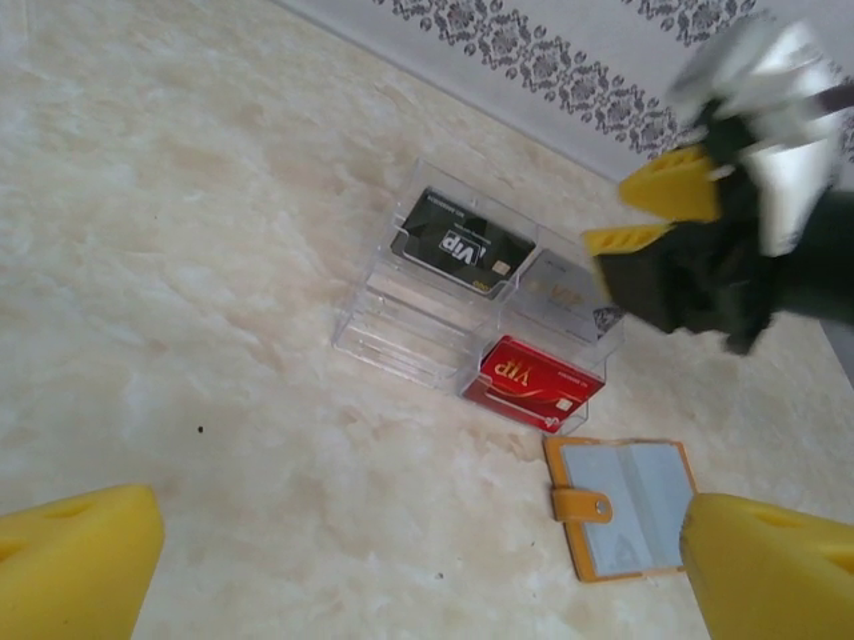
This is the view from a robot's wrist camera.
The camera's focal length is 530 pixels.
Operator: If you cut the photo in half but wanted to keep the grey VIP credit card @ (x=558, y=294), which half would you throw away, right or left?
Robot: left
Operator: If you push the red VIP card @ (x=535, y=390) sideways from its left side, as seen from the camera, does it move away from the gripper or toward the gripper?
Robot: away from the gripper
